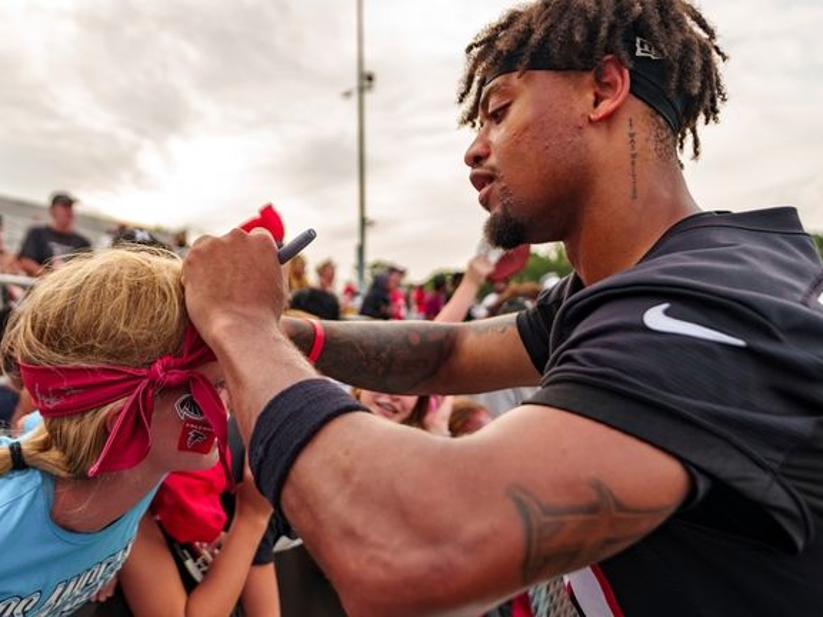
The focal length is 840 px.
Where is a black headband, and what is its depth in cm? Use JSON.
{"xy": [639, 72], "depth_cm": 91.0}
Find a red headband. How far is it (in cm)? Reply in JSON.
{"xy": [137, 403], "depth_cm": 88.3}
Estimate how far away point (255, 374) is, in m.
0.725
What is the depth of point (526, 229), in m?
0.923
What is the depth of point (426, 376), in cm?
125.7
